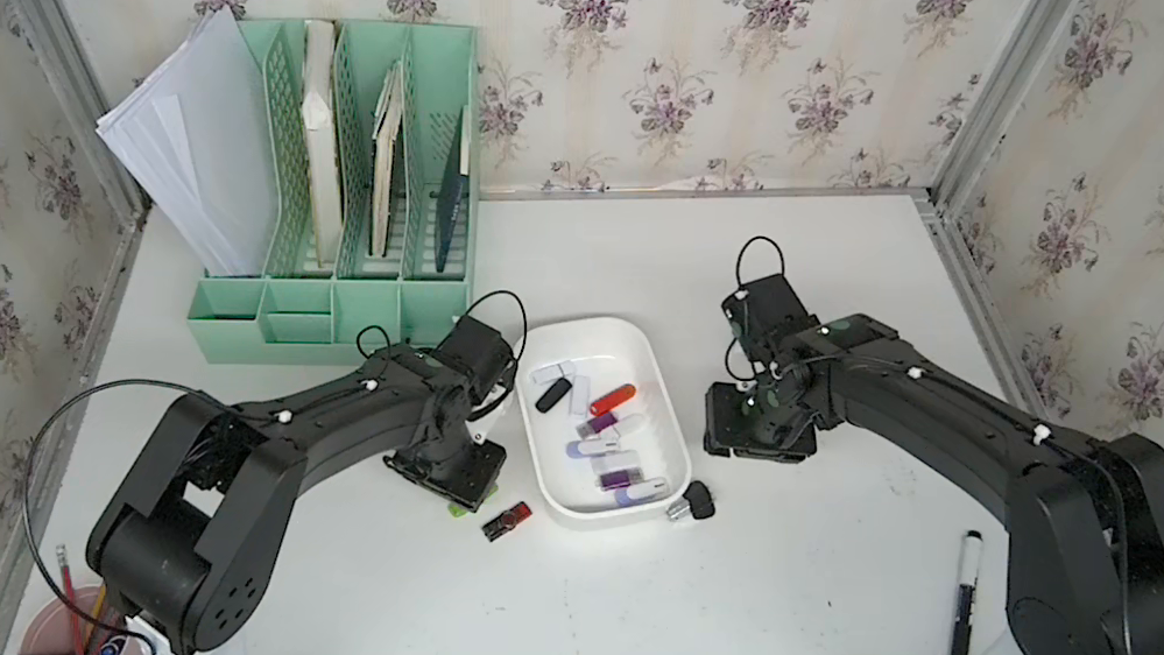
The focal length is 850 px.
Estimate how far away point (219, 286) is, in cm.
103.8
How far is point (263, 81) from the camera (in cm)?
100.4
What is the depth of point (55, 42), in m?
1.024
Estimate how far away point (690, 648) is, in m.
0.849
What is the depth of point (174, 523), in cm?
50.8
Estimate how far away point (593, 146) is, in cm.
121.6
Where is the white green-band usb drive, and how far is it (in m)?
(474, 592), 0.871 m
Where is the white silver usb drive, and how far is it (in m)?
(347, 528), 0.913 m
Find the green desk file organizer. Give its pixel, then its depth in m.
(369, 143), 1.004 m
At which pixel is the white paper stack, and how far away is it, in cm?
(197, 138), 96.7 cm
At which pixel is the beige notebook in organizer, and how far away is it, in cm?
(395, 87), 106.7 cm
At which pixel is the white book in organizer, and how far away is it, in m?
(318, 111), 0.940 m
